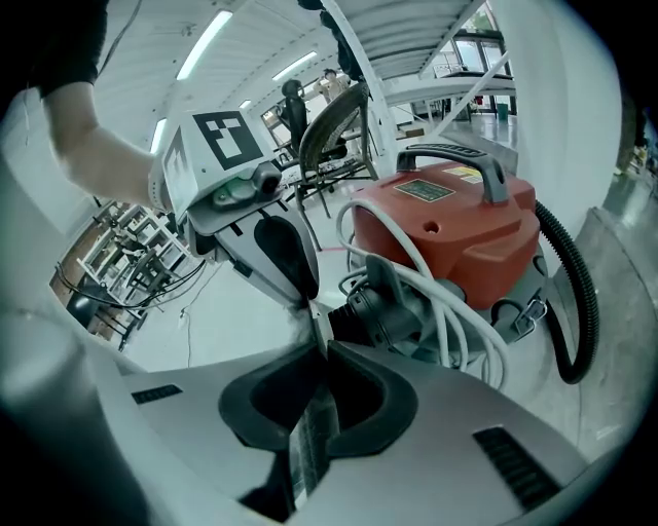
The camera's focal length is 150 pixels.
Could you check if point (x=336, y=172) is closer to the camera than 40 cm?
nope
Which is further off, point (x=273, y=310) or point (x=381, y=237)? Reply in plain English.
Comparing point (x=381, y=237) and point (x=273, y=310), the more distant object is point (x=273, y=310).
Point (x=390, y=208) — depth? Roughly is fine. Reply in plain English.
Point (x=390, y=208) sits 14 cm from the camera.
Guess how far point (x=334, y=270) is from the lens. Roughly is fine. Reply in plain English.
The image puts point (x=334, y=270) at a depth of 75 cm.
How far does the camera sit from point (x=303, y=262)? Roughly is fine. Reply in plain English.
The image puts point (x=303, y=262) at a depth of 16 cm.
